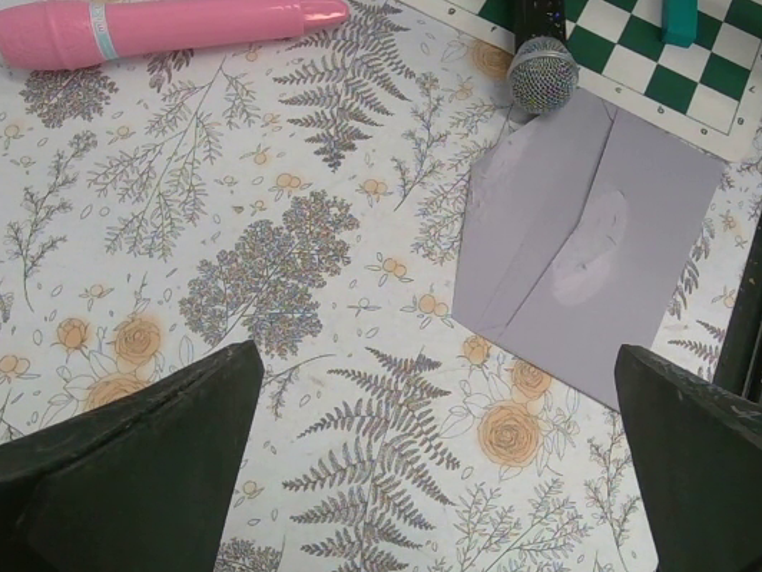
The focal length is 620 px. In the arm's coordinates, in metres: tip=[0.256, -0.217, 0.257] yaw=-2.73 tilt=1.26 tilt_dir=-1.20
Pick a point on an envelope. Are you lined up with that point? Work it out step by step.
Envelope: pixel (592, 188)
Where the gripper would land if lowered straight down: (394, 464)
Error right in the image ≈ 0.140 m
Error up in the image ≈ 0.196 m
Image right, in the arm's axes = (cos(yaw), sin(yaw)) = (cos(-2.73), sin(-2.73)) = (-0.916, -0.400)
Image up, in the arm's axes = (-sin(yaw), cos(yaw)) = (0.400, -0.916)
Move = error right * image right + error up * image up = 0.140 * (-0.916, -0.400) + 0.196 * (0.400, -0.916) = (-0.050, -0.236) m
Target = tip + move = (0.256, -0.217) + (-0.050, -0.236) = (0.206, -0.453) m
Distance to move = sqrt((-0.050)^2 + (-0.236)^2) = 0.241 m
Lined up (within 0.02 m)? 0.241 >= 0.02, so no
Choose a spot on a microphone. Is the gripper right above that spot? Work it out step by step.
Microphone: pixel (542, 75)
Where the gripper would land if lowered straight down: (394, 464)
Error right in the image ≈ 0.094 m
Error up in the image ≈ 0.258 m
Image right, in the arm's axes = (cos(yaw), sin(yaw)) = (cos(-2.73), sin(-2.73)) = (-0.916, -0.400)
Image up, in the arm's axes = (-sin(yaw), cos(yaw)) = (0.400, -0.916)
Move = error right * image right + error up * image up = 0.094 * (-0.916, -0.400) + 0.258 * (0.400, -0.916) = (0.017, -0.274) m
Target = tip + move = (0.256, -0.217) + (0.017, -0.274) = (0.273, -0.491) m
Distance to move = sqrt(0.017^2 + (-0.274)^2) = 0.275 m
Lined up (within 0.02 m)? 0.275 >= 0.02, so no
